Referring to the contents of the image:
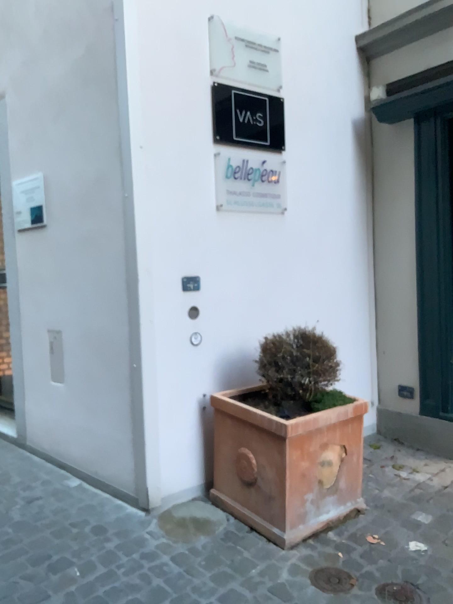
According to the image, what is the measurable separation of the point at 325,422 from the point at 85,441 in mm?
1379

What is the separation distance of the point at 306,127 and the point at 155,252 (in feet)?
4.37

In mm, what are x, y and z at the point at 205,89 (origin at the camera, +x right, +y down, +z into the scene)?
(-106, -1078, 2666)

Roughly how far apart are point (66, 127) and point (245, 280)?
1.30m

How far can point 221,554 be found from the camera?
2.14 meters

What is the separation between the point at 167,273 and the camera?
2.54m

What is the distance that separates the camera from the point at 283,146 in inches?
117

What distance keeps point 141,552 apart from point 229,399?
806 mm

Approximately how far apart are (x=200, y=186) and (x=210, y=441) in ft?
4.34

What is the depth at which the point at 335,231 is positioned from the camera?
3.30m

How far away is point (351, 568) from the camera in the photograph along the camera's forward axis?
2049mm

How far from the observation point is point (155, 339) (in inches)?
98.6

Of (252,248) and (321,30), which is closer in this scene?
(252,248)

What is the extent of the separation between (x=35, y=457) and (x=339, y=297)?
2.20 meters

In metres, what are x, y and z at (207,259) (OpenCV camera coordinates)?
(-0.09, -0.19, 2.69)

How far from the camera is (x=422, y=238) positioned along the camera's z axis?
318 cm

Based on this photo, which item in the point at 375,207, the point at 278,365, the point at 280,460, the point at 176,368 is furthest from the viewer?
the point at 375,207

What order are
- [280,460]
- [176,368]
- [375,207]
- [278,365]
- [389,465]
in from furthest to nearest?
1. [375,207]
2. [389,465]
3. [176,368]
4. [278,365]
5. [280,460]

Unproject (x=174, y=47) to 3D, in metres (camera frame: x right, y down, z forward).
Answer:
(-0.25, -1.24, 2.55)

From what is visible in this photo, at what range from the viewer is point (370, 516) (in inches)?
95.9

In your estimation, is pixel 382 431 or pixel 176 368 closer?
pixel 176 368

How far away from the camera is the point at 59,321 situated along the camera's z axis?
2.97 m

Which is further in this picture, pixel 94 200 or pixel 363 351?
pixel 363 351
